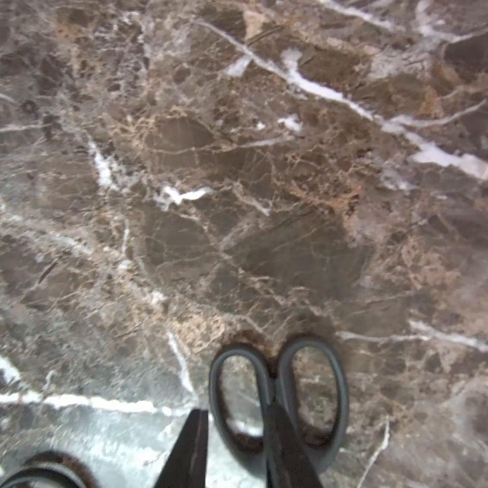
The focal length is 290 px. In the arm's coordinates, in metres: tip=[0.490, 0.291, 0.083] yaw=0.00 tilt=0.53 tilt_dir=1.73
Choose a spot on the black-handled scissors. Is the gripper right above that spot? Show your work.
Black-handled scissors: at (276, 386)
Where the gripper would land: (243, 366)
Offset right in the picture ≈ 0.018 m
Offset up in the picture ≈ -0.006 m
Picture right, in the arm's axes = (cos(yaw), sin(yaw)) = (cos(0.00), sin(0.00)) = (1.000, 0.000)
Picture up, in the arm's axes = (-sin(yaw), cos(yaw)) = (0.000, 1.000)
Move = offset right × picture right + offset up × picture up = 0.018 × (1.000, 0.000) + (-0.006) × (0.000, 1.000) = (0.018, -0.006) m
Target = tip + move = (0.490, 0.291) + (0.018, -0.006) = (0.508, 0.285) m
Length of the move = √(0.018² + (-0.006)²) = 0.019 m
Lined up (within 0.02 m)? 0.019 < 0.02, so yes
